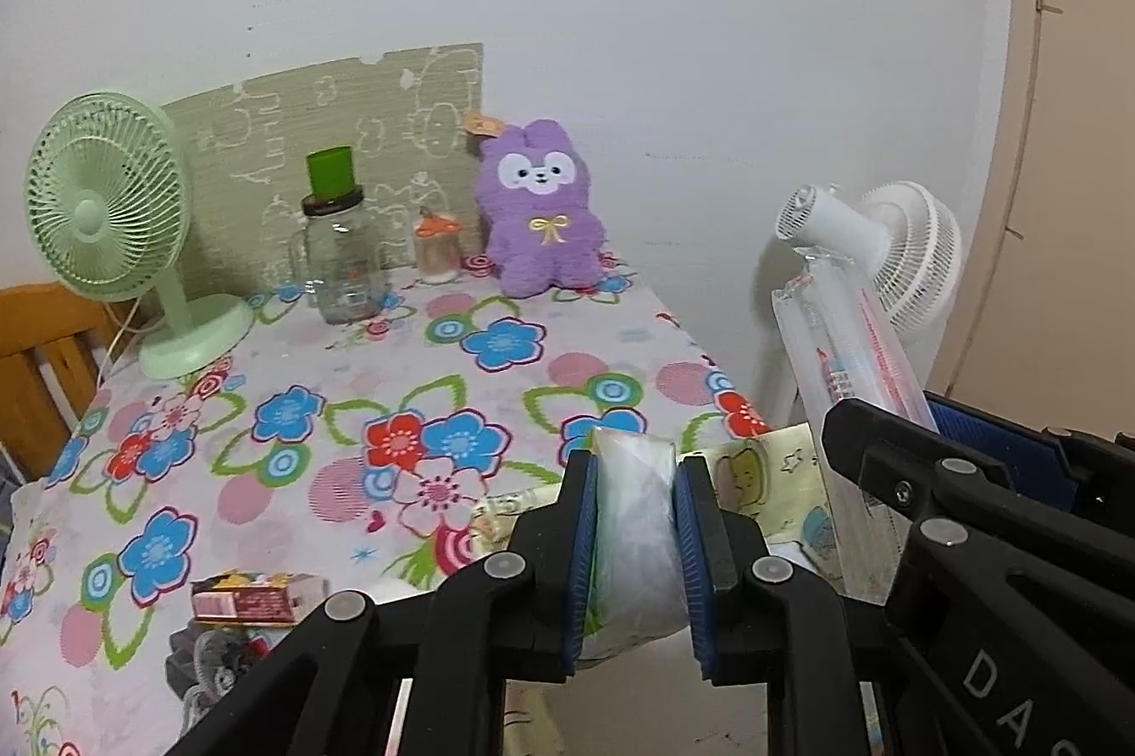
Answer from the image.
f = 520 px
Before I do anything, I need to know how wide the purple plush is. I'd say 11.8 centimetres.
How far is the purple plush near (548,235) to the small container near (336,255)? It comes to 23.4 centimetres.
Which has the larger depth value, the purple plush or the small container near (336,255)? The farther one is the purple plush.
